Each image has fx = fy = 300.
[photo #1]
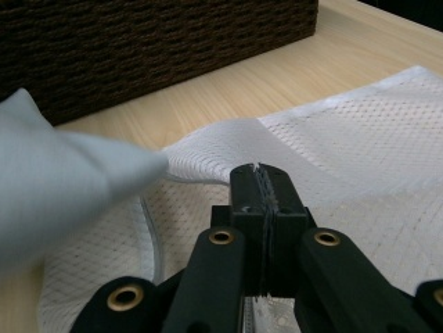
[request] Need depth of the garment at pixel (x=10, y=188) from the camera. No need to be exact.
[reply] Close to 8 cm.
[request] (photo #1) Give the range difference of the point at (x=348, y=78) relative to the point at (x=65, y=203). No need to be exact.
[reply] Around 23 cm deeper.
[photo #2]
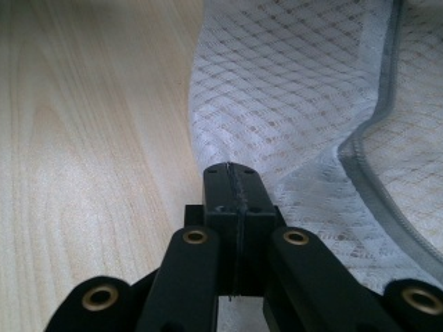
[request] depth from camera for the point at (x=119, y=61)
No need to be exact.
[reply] Roughly 14 cm from the viewpoint.
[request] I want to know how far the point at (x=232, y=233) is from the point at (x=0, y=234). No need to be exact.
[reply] 9 cm
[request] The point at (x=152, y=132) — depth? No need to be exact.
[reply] Approximately 13 cm.
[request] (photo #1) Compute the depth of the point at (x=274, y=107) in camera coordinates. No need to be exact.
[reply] Estimated at 30 cm.
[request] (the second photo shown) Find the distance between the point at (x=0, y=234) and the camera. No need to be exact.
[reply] Roughly 11 cm from the viewpoint.
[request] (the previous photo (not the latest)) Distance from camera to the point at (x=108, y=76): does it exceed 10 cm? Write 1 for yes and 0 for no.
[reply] 1
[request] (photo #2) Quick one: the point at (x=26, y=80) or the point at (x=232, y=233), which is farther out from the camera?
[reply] The point at (x=26, y=80) is further away.
